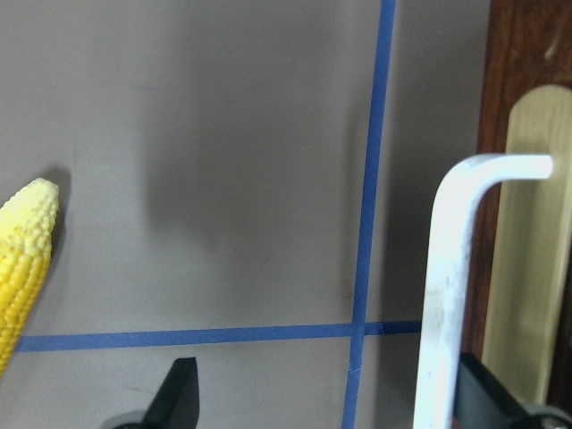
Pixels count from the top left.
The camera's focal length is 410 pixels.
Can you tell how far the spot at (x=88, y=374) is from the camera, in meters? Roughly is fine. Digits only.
0.26
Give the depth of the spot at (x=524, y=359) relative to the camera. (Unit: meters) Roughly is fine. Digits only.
0.14
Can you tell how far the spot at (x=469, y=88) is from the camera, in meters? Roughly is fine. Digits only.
0.29
